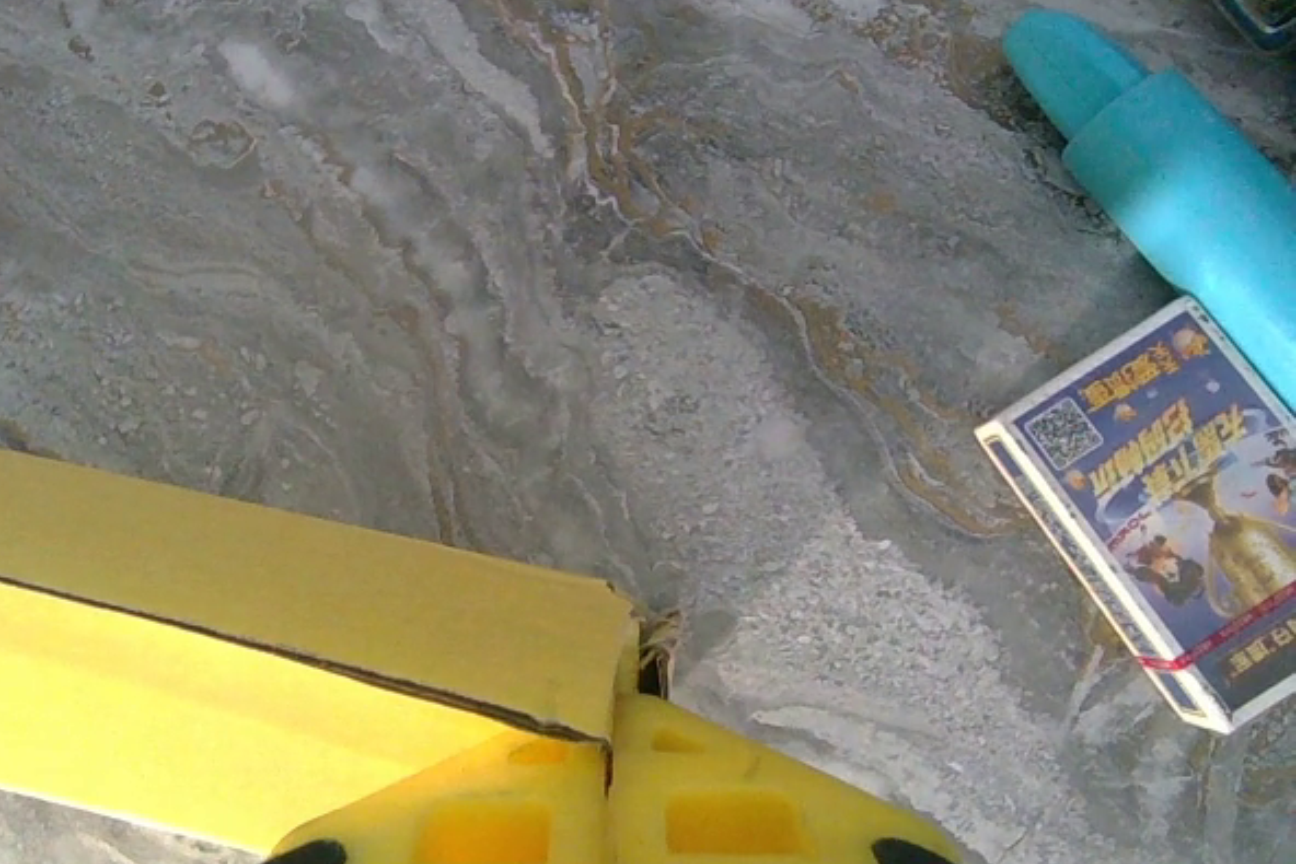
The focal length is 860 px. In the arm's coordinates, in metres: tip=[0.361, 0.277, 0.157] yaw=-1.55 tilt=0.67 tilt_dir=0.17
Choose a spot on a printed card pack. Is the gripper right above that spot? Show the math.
Printed card pack: pixel (1154, 501)
Going straight down, the gripper lands at: (669, 669)
Error right in the picture: about 0.119 m
Error up in the picture: about 0.039 m
Picture right, in the arm's axes = (cos(yaw), sin(yaw)) = (cos(-1.55), sin(-1.55)) = (0.021, -1.000)
Picture up, in the arm's axes = (-sin(yaw), cos(yaw)) = (1.000, 0.021)
Move = error right * picture right + error up * picture up = 0.119 * (0.021, -1.000) + 0.039 * (1.000, 0.021) = (0.041, -0.118) m
Goal = tip + move = (0.361, 0.277) + (0.041, -0.118) = (0.402, 0.159) m
Length of the move = sqrt(0.041^2 + (-0.118)^2) = 0.125 m
Lined up (within 0.02 m)? 0.125 >= 0.02, so no
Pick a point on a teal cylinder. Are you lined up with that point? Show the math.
Teal cylinder: pixel (1187, 162)
Going straight down, the gripper lands at: (669, 669)
Error right in the picture: about 0.133 m
Error up in the picture: about 0.119 m
Picture right, in the arm's axes = (cos(yaw), sin(yaw)) = (cos(-1.55), sin(-1.55)) = (0.021, -1.000)
Picture up, in the arm's axes = (-sin(yaw), cos(yaw)) = (1.000, 0.021)
Move = error right * picture right + error up * picture up = 0.133 * (0.021, -1.000) + 0.119 * (1.000, 0.021) = (0.122, -0.131) m
Goal = tip + move = (0.361, 0.277) + (0.122, -0.131) = (0.483, 0.146) m
Length of the move = sqrt(0.122^2 + (-0.131)^2) = 0.179 m
Lined up (within 0.02 m)? 0.179 >= 0.02, so no
